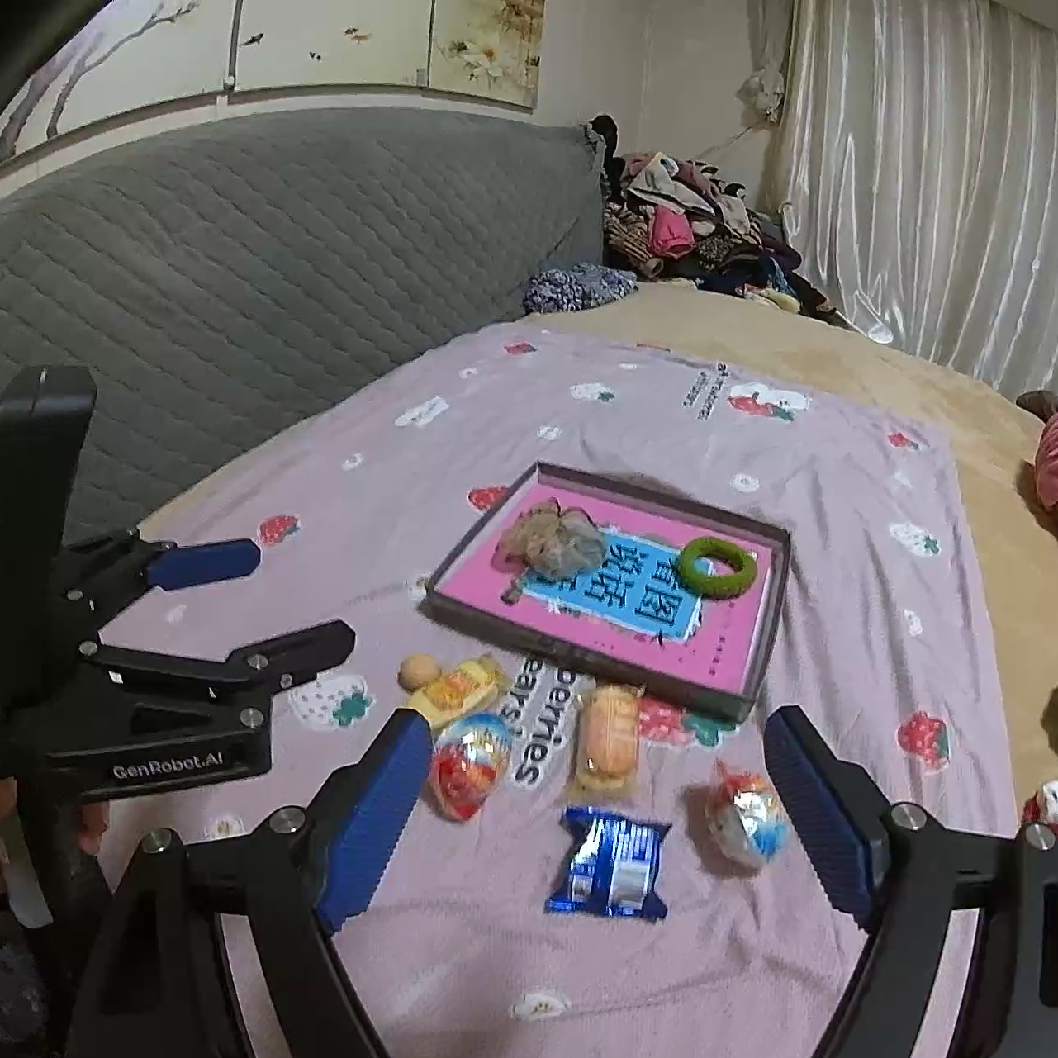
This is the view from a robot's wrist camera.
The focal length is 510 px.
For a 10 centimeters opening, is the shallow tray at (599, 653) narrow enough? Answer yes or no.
no
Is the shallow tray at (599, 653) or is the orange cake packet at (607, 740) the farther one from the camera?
shallow tray
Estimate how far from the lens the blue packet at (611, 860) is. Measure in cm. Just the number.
27.5
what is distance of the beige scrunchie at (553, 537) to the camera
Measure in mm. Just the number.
476
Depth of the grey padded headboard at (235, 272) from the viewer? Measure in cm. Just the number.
52.4
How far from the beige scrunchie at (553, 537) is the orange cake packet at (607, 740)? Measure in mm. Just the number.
211
